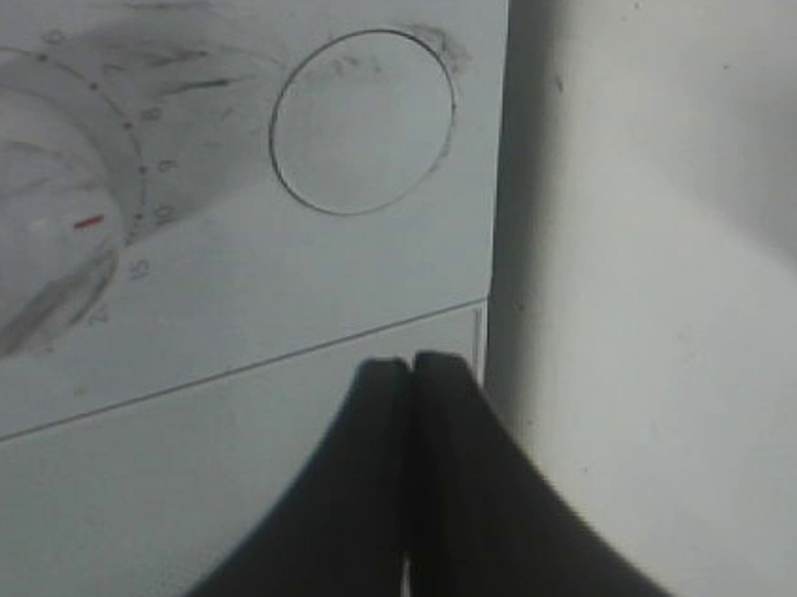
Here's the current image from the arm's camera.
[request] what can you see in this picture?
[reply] there's a pale, smudged panel with a numbered dial and a flat circle, a plain light surface beside it, and two dark gripper fingers.
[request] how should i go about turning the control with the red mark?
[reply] grip it around its edges and twist it gently until the red mark lines up with the number you want.
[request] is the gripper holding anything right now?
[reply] no, its dark fingers are closed together with nothing visible between them.
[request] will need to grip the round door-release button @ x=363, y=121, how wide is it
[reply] Best guess: 35 mm.
